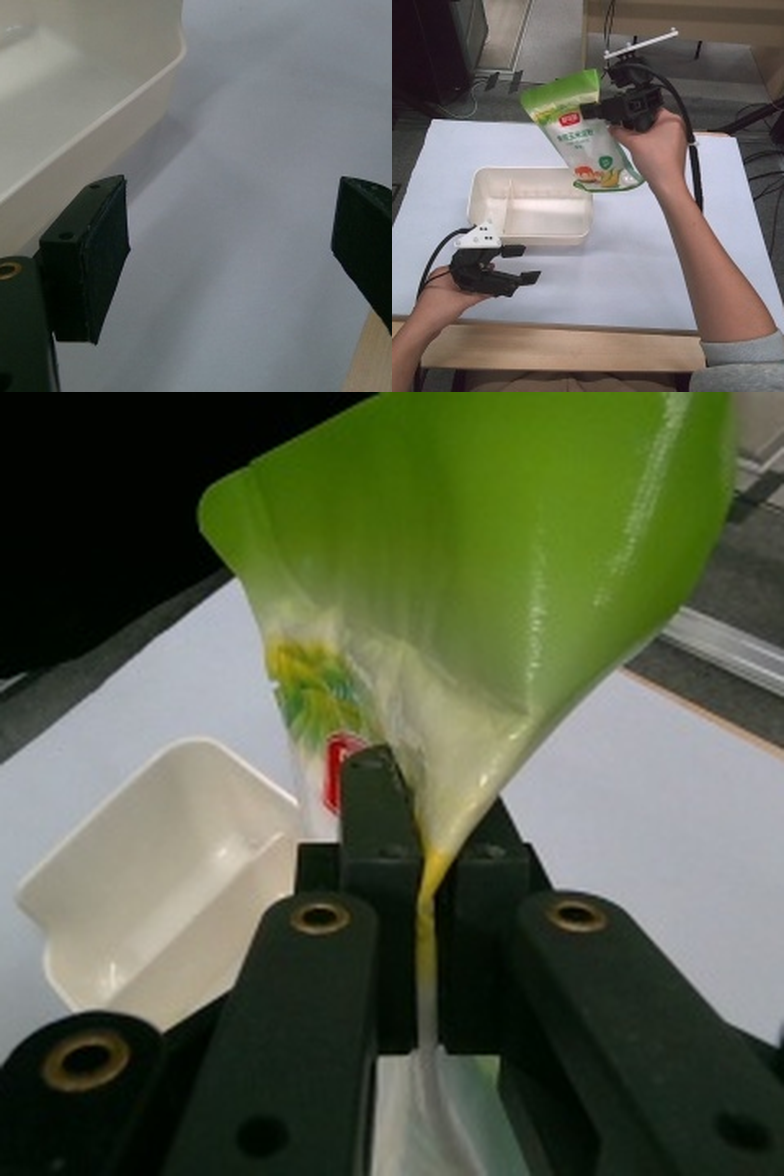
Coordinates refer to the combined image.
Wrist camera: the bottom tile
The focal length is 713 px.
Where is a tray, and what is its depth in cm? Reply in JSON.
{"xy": [145, 883], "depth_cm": 39.1}
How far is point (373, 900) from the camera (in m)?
0.081
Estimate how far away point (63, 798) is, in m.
0.481
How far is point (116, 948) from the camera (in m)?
0.390
